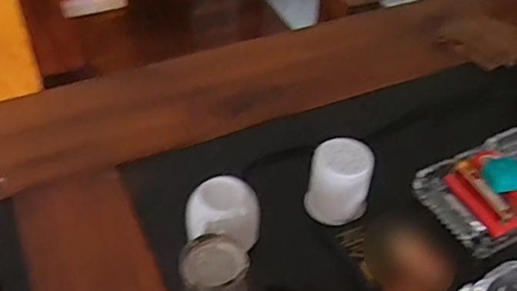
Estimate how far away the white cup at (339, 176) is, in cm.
63.2
